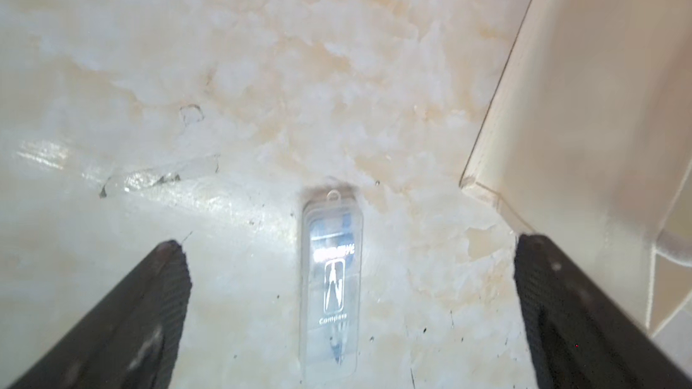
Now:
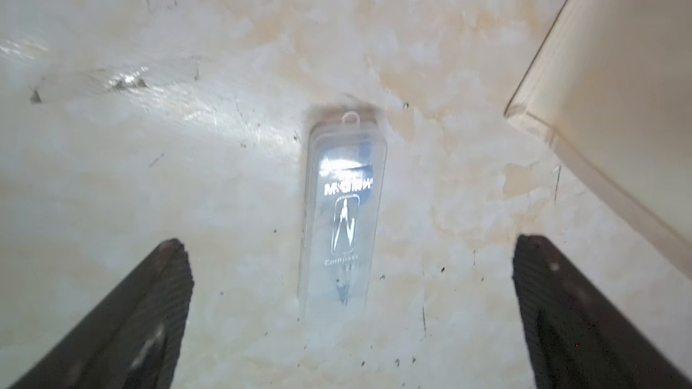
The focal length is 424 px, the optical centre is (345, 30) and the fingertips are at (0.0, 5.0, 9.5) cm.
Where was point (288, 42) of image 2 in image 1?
[283, 139]
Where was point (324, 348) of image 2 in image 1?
out of view
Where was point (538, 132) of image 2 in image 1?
[487, 199]
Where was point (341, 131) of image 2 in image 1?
[327, 206]
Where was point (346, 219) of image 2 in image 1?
[334, 281]
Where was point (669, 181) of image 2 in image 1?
[569, 228]
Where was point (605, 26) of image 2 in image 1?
[526, 109]
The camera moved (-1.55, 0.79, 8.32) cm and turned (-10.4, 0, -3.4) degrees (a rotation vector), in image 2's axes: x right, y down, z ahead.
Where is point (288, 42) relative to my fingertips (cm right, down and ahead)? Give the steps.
In image 1: (283, 139)
Lens distortion: small, but non-square pixels can throw off triangulation
Estimated depth: about 20.9 cm
Right of the camera = (x - centre x) * depth / focal length = (288 - 345) * 20.9 / 424 = -2.8 cm
Down from the camera = (y - centre y) * depth / focal length = (42 - 30) * 20.9 / 424 = 0.6 cm
Offset = (right, down, depth) - fingertips = (-2.8, 0.6, 20.9) - (0.0, 5.0, 9.5) = (-2.8, -4.4, 11.4) cm
Between the fingers? no
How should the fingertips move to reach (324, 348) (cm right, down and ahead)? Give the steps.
In image 1: out of view, so can't triangulate
Estimated depth: about 29.2 cm
Right of the camera: about -1.4 cm
Down from the camera: about 20.6 cm
Offset = (right, down, depth) - fingertips = (-1.4, 20.6, 29.2) - (0.0, 5.0, 9.5) = (-1.4, 15.6, 19.7) cm
Between the fingers? no
